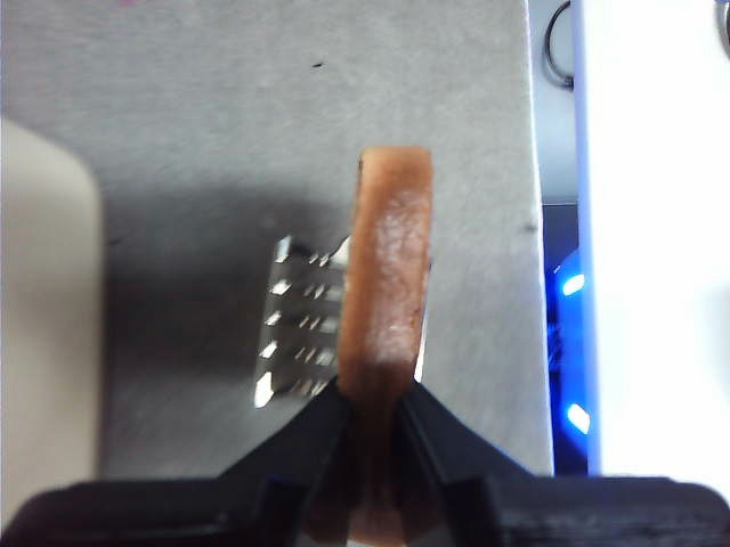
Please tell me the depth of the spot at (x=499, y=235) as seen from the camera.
It's about 30.7 centimeters away.
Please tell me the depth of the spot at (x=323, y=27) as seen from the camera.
It's about 32.8 centimeters away.
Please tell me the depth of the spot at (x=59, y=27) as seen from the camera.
It's about 33.9 centimeters away.
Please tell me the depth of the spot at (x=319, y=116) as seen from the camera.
It's about 32.3 centimeters away.
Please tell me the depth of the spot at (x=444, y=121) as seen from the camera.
It's about 31.6 centimeters away.
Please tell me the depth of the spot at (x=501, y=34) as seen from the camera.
It's about 31.8 centimeters away.
